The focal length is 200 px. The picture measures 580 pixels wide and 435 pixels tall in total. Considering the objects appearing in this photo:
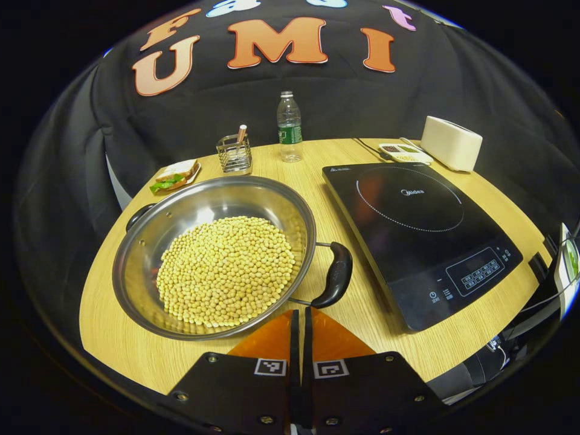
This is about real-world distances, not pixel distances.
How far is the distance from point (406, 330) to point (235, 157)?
0.50 metres

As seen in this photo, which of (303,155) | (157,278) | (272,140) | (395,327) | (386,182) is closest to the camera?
(395,327)

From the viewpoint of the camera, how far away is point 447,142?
0.38 m

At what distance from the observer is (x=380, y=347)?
0.14 meters

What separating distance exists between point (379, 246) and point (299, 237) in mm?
97

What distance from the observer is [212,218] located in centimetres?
31.5

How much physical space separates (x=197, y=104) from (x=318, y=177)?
0.61 m

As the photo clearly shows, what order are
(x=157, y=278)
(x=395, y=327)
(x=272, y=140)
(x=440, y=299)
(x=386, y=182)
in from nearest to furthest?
(x=440, y=299) → (x=395, y=327) → (x=157, y=278) → (x=386, y=182) → (x=272, y=140)

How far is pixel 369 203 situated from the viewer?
26.3 centimetres

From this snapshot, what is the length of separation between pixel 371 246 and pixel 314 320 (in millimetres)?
123

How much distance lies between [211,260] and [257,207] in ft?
0.39

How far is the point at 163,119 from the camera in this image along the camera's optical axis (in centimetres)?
59.1

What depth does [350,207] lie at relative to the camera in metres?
0.26

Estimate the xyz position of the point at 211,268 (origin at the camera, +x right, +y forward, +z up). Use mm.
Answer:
(-107, 238, -77)

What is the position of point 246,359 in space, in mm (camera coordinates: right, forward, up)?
(-22, 66, -76)

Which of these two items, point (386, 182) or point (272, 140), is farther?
point (272, 140)

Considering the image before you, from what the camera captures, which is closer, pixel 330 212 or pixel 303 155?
pixel 330 212

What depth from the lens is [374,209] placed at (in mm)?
250

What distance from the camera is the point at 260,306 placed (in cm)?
18.9

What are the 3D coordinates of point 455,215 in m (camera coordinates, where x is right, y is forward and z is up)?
(0.259, 0.220, 0.006)

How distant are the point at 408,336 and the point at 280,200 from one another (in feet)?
0.87

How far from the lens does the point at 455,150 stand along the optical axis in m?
0.36

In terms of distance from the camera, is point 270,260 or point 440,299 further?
point 270,260
